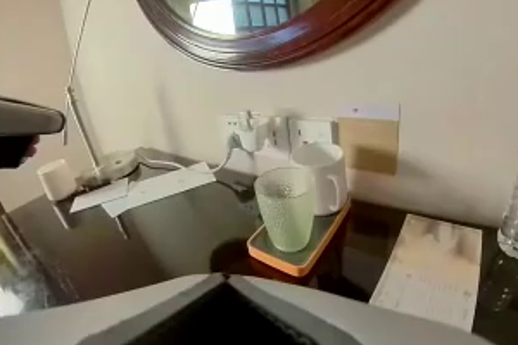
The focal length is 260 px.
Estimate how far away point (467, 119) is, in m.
0.28
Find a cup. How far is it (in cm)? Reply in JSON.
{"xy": [282, 206], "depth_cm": 30.7}
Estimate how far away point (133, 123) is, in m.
0.95
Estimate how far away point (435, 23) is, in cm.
27.4
